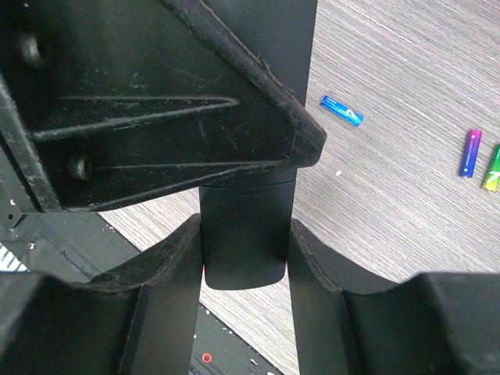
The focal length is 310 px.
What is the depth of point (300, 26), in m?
0.091
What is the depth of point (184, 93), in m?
0.077
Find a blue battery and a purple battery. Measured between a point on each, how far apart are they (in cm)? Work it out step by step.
Blue battery: at (337, 108), depth ≈ 29.0 cm
Purple battery: at (473, 141), depth ≈ 27.2 cm
Gap across the image ≈ 12.1 cm
Depth gap = 29.0 - 27.2 = 1.8 cm
Straight-line distance = √(gap across the image² + depth gap²) = √(12.1² + 1.8²) = 12.2 cm
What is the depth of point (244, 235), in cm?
12.3
